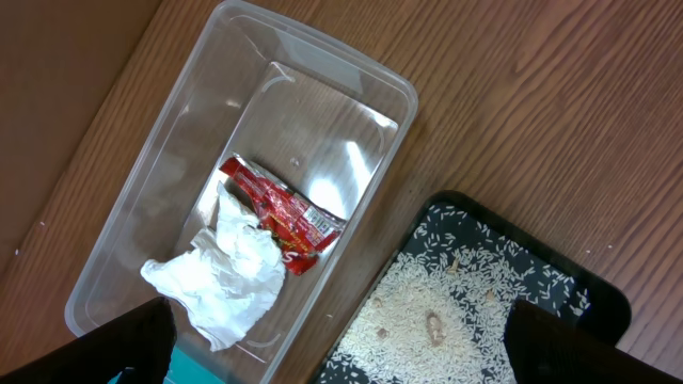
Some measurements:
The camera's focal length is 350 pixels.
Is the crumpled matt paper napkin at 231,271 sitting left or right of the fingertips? Hmm, left.
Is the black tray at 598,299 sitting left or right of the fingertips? Hmm, right.
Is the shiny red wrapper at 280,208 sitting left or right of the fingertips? Hmm, left.
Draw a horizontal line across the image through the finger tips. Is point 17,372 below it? Yes.
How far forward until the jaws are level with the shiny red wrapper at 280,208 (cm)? Around 23.2 cm to go.
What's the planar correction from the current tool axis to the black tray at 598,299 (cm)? Shift 23.2 cm right and 14.5 cm down.
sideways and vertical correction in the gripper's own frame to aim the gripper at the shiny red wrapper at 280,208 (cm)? Move 5.9 cm left and 8.7 cm down.
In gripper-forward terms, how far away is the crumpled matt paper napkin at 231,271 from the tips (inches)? Approx. 8.2 in.
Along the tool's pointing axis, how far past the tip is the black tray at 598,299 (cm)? Close to 17.0 cm.
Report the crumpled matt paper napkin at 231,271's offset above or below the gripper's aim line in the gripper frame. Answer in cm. It's 14.6 cm down in the gripper's frame.
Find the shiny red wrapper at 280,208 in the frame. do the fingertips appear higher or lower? In the frame, the fingertips appear lower than the shiny red wrapper at 280,208.
